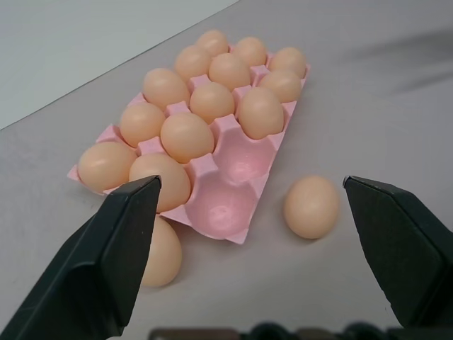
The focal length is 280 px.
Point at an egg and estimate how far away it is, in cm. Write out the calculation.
Location: (312, 201)
Edge pixels: (311, 176), (311, 238)
Size in the image = 238 − 176 = 62 px
True size ≈ 4.3 cm
Depth = focal length × true size / size in the image = 280 × 4.3 / 62 = 19.4 cm
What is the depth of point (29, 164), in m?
0.238
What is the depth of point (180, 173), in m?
0.191
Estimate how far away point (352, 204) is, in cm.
9.7
